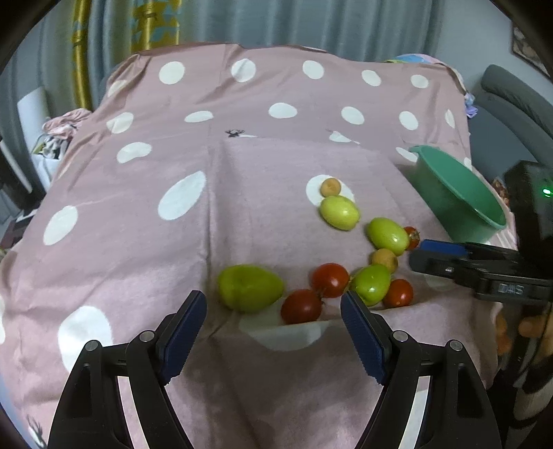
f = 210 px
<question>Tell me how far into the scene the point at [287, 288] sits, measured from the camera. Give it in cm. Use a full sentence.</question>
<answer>Along the camera's viewing axis, the point at [287, 288] is 17.9 cm out.</answer>
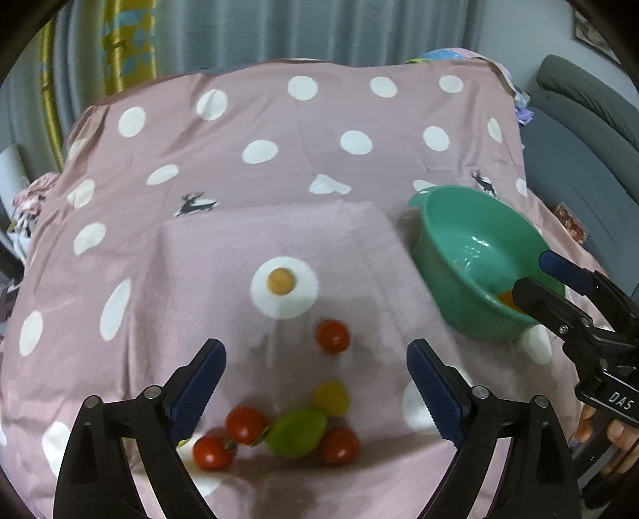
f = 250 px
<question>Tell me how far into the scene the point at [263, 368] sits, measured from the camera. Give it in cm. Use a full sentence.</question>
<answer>Along the camera's viewing axis, the point at [263, 368] is 19.2 cm out.</answer>
